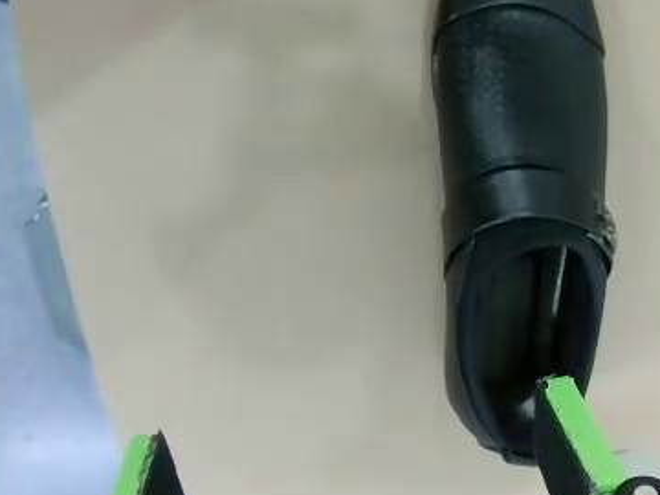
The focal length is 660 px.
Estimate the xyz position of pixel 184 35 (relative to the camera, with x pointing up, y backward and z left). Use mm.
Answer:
(109, -324, 75)

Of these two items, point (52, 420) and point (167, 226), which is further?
point (52, 420)

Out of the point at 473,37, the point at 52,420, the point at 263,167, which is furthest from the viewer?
the point at 52,420

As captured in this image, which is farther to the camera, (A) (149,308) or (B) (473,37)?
(A) (149,308)

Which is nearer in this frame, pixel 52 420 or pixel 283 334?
pixel 283 334

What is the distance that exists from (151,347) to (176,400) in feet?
0.127

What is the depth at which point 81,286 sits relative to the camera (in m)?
0.373

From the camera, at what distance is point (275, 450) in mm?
403

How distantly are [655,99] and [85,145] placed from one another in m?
0.313

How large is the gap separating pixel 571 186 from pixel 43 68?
0.278 meters

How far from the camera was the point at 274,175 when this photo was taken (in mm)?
346

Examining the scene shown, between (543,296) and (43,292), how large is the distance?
125.7cm

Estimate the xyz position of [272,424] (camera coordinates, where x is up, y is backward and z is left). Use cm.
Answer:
(-10.9, -39.7, 3.5)

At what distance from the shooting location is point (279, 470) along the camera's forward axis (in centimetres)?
40.8

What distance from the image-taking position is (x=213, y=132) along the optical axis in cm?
34.0

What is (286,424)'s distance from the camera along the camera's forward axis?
396mm

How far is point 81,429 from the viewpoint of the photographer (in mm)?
1434

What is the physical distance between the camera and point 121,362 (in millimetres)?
388

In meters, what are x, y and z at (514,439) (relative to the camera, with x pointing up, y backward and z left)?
(-0.089, -0.292, -0.086)

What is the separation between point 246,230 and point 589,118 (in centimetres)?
18.7

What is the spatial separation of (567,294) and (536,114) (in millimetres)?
85

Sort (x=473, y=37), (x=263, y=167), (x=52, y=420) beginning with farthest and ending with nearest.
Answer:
(x=52, y=420), (x=263, y=167), (x=473, y=37)

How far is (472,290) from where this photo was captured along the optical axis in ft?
0.891
